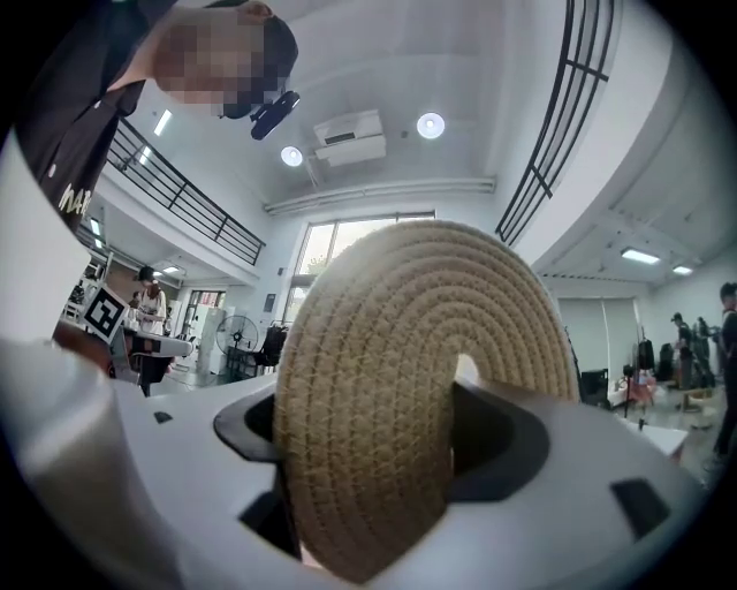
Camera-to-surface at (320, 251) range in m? 4.40
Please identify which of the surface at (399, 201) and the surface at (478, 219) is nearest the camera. surface at (478, 219)
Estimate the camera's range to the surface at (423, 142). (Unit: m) 3.28
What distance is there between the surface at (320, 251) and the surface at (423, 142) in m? 3.73
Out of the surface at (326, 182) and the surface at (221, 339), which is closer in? surface at (221, 339)
